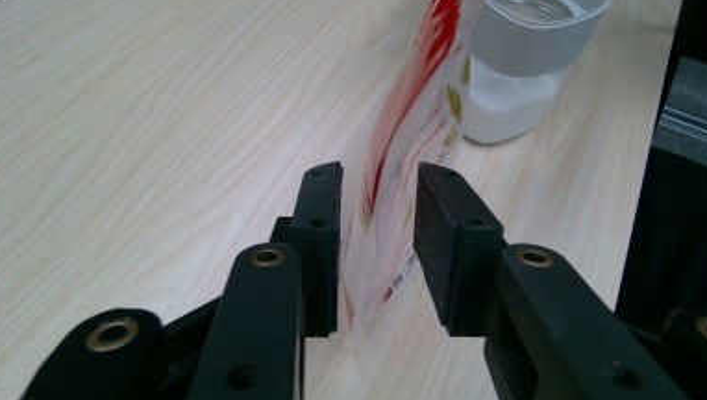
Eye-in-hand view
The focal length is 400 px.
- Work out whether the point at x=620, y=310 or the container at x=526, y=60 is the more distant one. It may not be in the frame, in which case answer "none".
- Farther: the point at x=620, y=310
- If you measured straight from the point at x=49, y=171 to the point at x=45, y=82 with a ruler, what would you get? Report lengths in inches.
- That's roughly 3.9 in.
